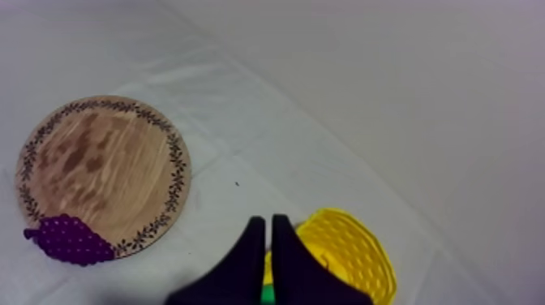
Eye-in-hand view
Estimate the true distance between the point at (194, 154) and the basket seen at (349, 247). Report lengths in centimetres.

Approx. 29.7 centimetres

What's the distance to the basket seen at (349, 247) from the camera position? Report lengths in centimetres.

Approx. 46.9 centimetres

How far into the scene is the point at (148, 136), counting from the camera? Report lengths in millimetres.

Approx. 503 millimetres

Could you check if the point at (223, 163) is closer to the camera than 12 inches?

No

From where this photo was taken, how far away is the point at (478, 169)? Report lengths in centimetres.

Approx. 50.7 centimetres

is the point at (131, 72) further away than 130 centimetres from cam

No

